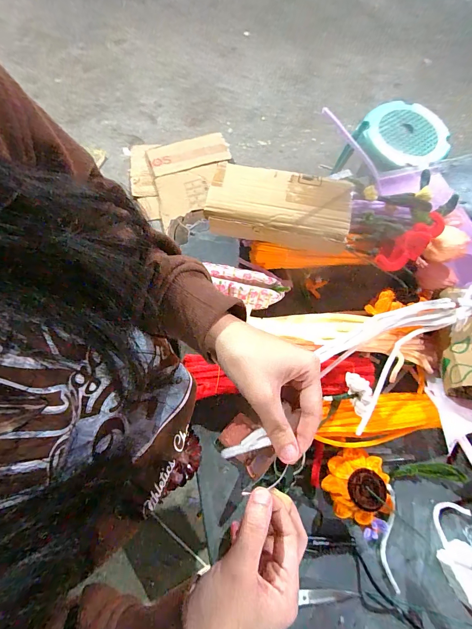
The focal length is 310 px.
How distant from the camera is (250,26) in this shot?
181.8 centimetres

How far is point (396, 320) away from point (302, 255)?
175mm

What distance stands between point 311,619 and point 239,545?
344 mm

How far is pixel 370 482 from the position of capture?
42.6 centimetres

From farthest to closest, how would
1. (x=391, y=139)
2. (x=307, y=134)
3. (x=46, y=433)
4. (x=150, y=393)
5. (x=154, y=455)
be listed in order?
(x=307, y=134) → (x=391, y=139) → (x=154, y=455) → (x=150, y=393) → (x=46, y=433)

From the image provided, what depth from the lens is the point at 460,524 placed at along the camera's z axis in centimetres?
45.4

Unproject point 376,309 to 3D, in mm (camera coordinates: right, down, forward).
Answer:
(225, -8, 498)

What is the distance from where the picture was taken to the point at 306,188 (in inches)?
19.24

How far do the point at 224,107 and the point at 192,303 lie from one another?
1.785 m

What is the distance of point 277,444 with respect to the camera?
237mm

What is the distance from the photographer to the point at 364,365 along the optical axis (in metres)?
0.487

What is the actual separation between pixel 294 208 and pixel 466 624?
2.028 ft

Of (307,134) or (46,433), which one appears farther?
(307,134)

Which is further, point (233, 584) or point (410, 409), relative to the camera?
point (410, 409)

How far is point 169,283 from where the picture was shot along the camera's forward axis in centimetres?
26.2

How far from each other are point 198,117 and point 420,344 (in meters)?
1.668

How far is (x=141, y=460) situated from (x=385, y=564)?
389 mm

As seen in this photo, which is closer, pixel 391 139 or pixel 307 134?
pixel 391 139

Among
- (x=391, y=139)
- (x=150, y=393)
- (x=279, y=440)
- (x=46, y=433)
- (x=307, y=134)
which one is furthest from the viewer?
(x=307, y=134)

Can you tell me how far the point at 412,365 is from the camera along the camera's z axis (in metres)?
0.504

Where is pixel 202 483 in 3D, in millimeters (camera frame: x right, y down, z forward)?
(-51, 257, 471)

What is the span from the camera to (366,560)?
1.455 feet

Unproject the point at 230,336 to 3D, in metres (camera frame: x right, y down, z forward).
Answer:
(-0.004, 0.018, 0.246)
